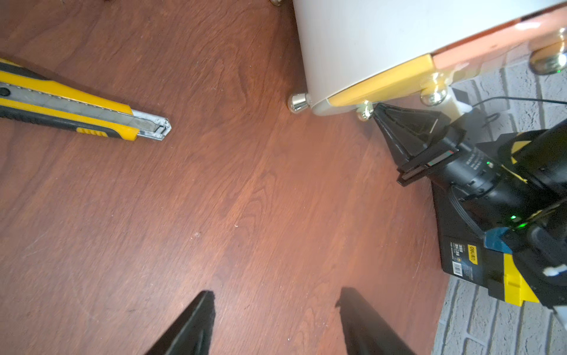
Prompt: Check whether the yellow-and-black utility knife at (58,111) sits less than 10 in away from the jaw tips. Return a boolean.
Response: True

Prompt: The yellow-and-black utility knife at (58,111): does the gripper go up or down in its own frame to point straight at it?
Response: Up

